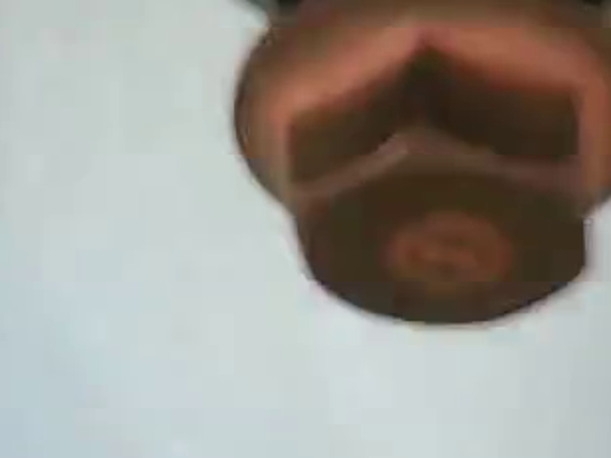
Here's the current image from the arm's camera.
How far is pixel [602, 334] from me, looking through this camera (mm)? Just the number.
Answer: 187
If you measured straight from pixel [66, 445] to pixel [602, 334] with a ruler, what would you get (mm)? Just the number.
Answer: 111
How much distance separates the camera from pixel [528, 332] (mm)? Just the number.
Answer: 185
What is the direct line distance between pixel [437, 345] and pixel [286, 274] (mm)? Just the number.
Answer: 35
